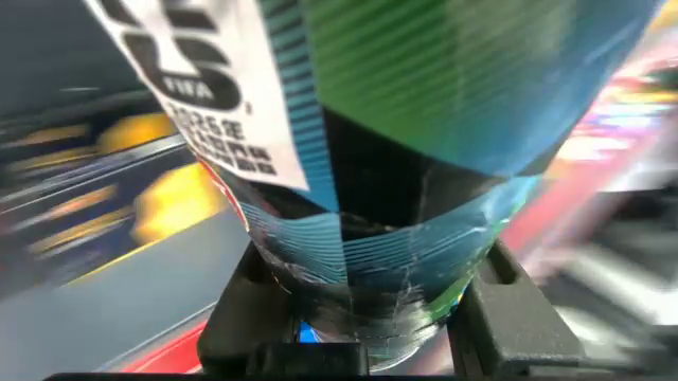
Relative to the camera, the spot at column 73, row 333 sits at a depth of 0.287 m.
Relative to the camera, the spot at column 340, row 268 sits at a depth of 0.060 m.
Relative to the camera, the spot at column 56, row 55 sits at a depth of 0.357 m.
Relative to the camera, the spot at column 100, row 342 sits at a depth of 0.283 m.
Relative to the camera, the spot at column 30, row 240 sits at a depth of 0.278 m.
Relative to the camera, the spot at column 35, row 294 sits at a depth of 0.308 m.
